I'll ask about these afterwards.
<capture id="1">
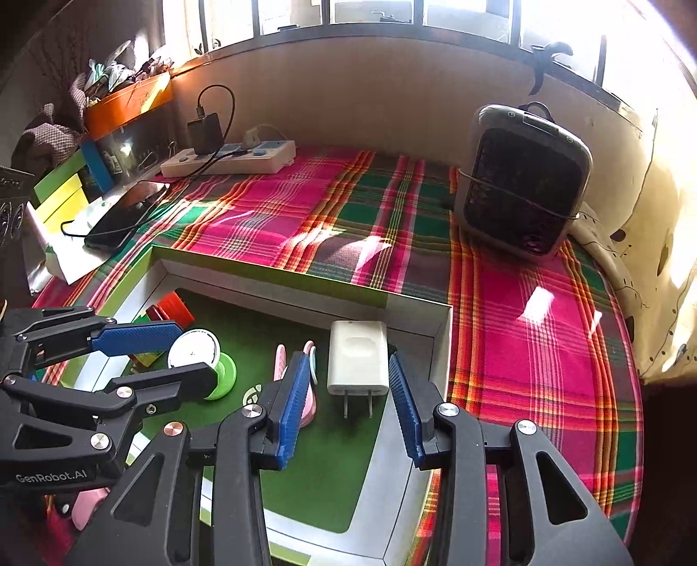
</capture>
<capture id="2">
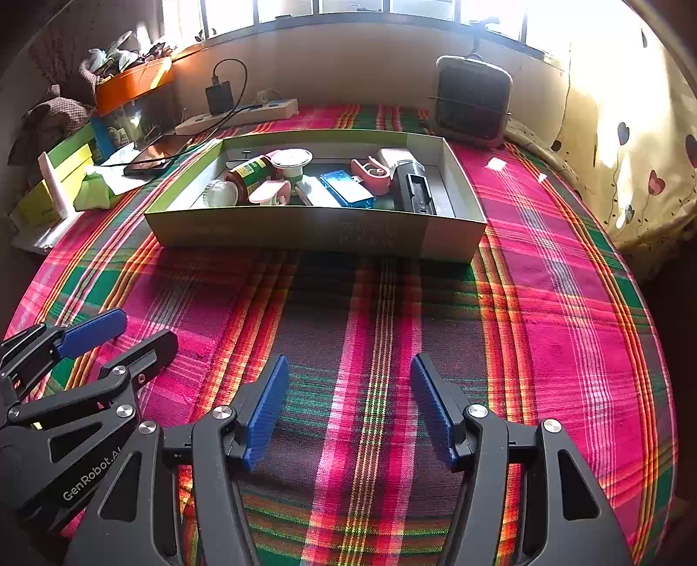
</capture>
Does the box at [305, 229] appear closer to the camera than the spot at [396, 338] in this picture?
no
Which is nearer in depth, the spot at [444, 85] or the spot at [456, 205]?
spot at [456, 205]
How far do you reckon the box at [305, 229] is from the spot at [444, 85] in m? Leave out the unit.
0.309
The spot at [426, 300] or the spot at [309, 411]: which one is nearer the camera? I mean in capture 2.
spot at [309, 411]
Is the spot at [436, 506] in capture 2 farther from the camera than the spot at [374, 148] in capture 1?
no
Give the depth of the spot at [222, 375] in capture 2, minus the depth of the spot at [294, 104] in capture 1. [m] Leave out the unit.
-0.246
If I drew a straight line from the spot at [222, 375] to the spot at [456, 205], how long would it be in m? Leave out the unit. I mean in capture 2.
0.204
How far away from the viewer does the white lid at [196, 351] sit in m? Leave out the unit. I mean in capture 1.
0.129
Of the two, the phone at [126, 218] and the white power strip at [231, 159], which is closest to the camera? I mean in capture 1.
phone
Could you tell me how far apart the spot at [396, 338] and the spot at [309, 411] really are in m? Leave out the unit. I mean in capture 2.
0.057
